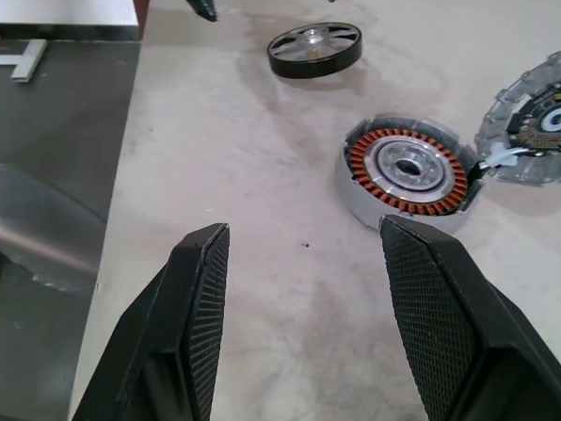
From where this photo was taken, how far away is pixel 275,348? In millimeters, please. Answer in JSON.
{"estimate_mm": 190}
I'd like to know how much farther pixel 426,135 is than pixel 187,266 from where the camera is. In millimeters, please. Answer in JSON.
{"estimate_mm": 202}
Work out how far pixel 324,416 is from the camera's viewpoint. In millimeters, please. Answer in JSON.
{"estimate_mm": 172}
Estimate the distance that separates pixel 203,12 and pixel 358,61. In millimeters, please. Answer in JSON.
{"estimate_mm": 176}
